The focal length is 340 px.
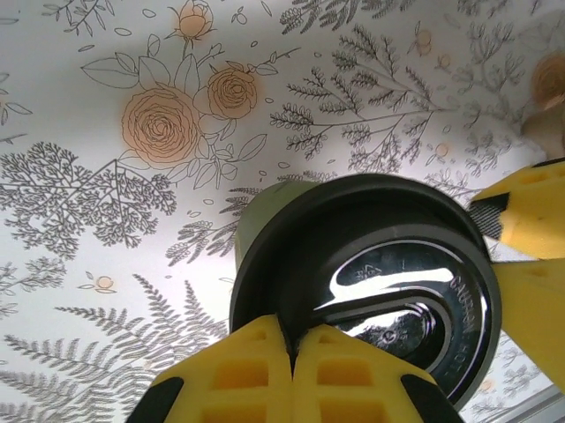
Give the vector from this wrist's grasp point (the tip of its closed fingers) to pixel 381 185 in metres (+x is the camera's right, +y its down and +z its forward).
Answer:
(0.025, -0.042, 0.002)

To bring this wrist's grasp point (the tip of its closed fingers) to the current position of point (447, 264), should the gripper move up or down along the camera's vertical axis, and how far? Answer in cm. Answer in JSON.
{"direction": "up", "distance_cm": 2.0}

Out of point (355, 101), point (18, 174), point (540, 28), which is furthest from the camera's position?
point (540, 28)

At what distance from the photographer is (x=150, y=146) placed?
18.1 centimetres

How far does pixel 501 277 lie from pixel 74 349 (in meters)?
0.21

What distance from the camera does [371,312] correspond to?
3.65 inches

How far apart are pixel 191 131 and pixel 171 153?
0.052ft

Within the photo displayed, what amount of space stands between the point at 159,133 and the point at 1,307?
0.12 meters

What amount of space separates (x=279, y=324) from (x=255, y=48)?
152 mm

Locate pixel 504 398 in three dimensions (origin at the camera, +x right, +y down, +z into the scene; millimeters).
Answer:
(187, 159, 290)

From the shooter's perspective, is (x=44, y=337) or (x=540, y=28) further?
(x=540, y=28)

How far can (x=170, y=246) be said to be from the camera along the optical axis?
0.19m

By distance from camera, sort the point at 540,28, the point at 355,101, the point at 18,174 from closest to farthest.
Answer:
the point at 18,174 < the point at 355,101 < the point at 540,28

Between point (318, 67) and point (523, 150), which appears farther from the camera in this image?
point (523, 150)

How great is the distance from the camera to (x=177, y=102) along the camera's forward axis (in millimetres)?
179

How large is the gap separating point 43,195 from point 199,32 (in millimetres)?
115

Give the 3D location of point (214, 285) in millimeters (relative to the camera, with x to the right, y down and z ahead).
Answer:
(-42, 44, 205)

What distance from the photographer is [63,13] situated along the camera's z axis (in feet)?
0.52

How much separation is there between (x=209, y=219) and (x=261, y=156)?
47 millimetres

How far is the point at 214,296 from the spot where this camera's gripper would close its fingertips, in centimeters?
12.2

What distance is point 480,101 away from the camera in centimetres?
22.5

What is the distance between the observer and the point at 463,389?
112 millimetres

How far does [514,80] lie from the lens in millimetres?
228

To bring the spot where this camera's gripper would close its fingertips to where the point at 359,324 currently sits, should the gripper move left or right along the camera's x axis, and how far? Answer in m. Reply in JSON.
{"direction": "right", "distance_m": 0.019}

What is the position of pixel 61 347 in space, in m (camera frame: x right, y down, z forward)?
(-0.125, 0.076, 0.190)

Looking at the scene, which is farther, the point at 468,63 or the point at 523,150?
the point at 523,150

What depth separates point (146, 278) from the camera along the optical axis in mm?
194
